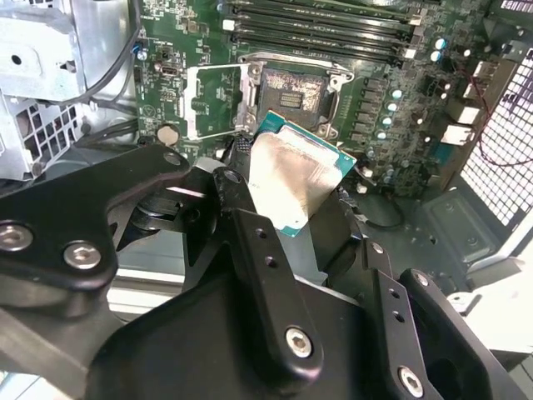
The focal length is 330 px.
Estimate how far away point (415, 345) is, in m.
0.08
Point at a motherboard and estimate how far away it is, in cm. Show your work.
Position in the image: (361, 72)
Edges: (136, 98), (465, 98)
Size in pixels = 465 - 136 = 329 px
Actual size ≈ 29.6 cm
Distance = focal length · actual size / size in pixels = 330 · 29.6 / 329 = 29.7 cm
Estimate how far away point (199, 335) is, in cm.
6.2
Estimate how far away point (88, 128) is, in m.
0.34
